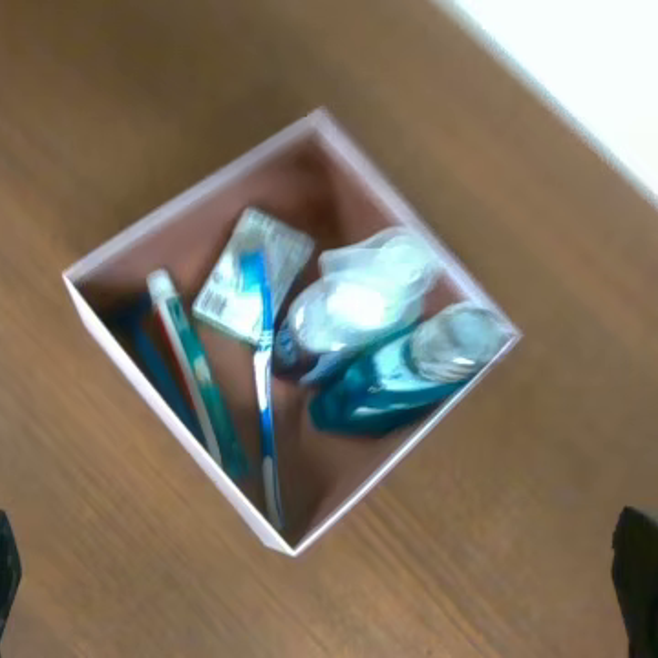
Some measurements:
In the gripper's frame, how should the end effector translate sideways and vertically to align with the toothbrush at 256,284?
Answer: Left 32 millimeters, down 67 millimeters
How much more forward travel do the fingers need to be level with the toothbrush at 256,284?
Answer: 298 millimeters
